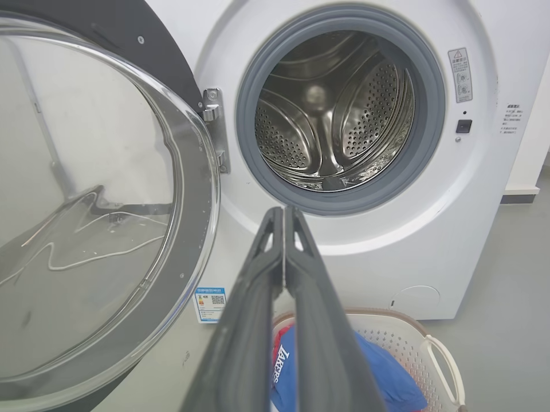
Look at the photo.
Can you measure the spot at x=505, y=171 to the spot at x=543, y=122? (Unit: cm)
85.5
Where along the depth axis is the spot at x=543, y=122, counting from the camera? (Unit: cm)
97.6
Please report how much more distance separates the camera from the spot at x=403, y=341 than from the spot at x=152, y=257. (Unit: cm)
16.0
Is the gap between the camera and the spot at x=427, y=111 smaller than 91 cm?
Yes.
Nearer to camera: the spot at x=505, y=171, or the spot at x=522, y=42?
spot at x=522, y=42
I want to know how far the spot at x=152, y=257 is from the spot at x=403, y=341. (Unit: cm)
47.4
